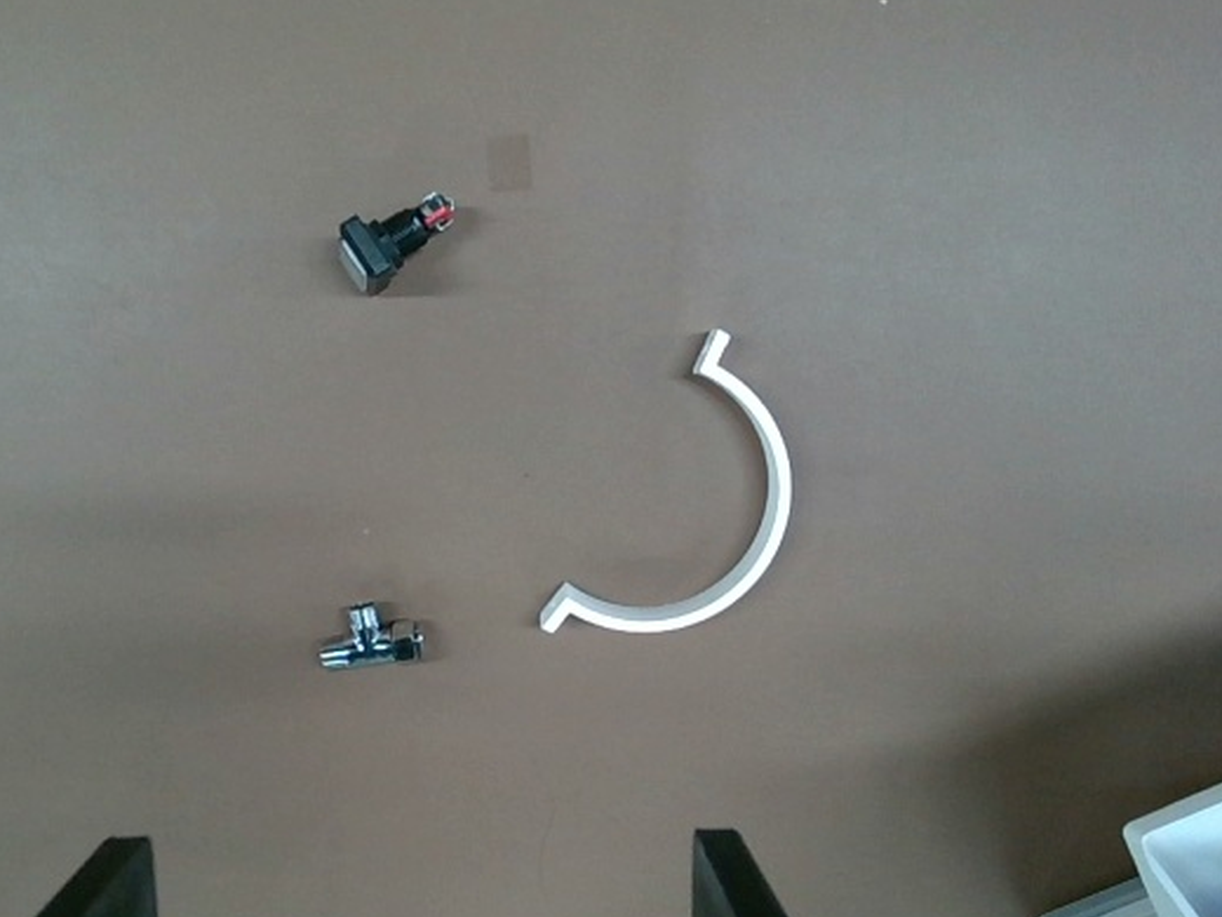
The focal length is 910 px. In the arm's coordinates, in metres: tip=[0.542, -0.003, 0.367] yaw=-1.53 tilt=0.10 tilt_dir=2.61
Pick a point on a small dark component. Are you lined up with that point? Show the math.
Small dark component: pixel (372, 245)
Going straight down, the gripper lands at: (503, 506)
Error right in the image ≈ -0.062 m
Error up in the image ≈ 0.145 m
Image right, in the arm's axes = (cos(yaw), sin(yaw)) = (cos(-1.53), sin(-1.53)) = (0.041, -0.999)
Image up, in the arm's axes = (-sin(yaw), cos(yaw)) = (0.999, 0.041)
Move = error right · image right + error up · image up = -0.062 · (0.041, -0.999) + 0.145 · (0.999, 0.041) = (0.142, 0.068) m
Target = tip + move = (0.542, -0.003) + (0.142, 0.068) = (0.684, 0.065) m
Distance to move = √(0.142² + 0.068²) = 0.157 m
Lined up (within 0.02 m)? 0.157 ≥ 0.02, so no
